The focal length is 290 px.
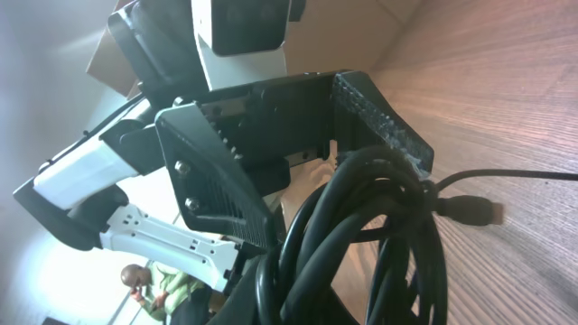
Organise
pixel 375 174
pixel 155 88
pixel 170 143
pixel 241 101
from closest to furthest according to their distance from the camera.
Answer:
1. pixel 375 174
2. pixel 170 143
3. pixel 241 101
4. pixel 155 88

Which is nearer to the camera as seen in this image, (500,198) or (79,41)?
(500,198)

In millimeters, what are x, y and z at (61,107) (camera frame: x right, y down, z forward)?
(-1691, -409, 2188)

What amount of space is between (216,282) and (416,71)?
588 mm

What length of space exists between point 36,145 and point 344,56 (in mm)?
2510

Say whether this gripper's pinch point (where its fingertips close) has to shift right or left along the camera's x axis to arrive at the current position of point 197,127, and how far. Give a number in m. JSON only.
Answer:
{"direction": "left", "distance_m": 0.038}

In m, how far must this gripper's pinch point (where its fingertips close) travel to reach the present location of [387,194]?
0.041

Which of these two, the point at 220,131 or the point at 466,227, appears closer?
the point at 220,131

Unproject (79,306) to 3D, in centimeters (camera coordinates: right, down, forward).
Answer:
(-183.0, 128.5, 257.4)

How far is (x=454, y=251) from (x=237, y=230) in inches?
12.08

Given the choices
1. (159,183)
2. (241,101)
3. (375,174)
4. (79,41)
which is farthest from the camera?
(159,183)

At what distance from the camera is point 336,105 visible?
0.608 ft

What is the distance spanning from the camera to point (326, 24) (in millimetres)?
878

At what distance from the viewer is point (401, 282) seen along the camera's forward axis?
0.106 m

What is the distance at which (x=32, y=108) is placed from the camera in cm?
217.4

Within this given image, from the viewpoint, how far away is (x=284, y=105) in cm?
17.5

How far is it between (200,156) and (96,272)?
303.5 centimetres

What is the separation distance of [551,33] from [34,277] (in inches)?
136.78

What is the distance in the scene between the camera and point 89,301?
2.568 meters

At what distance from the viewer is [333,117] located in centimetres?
19.4

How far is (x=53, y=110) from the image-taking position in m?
2.190

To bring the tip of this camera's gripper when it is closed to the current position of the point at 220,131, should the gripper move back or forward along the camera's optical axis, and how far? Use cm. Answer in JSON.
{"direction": "forward", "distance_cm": 7.4}

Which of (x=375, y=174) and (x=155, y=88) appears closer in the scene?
(x=375, y=174)

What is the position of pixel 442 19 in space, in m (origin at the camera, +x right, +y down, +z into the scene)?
(0.366, -0.335, 0.680)

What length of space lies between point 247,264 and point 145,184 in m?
2.309

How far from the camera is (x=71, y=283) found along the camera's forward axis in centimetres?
252.1

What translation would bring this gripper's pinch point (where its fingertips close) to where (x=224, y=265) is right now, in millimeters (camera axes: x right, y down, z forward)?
(-90, 118, 334)
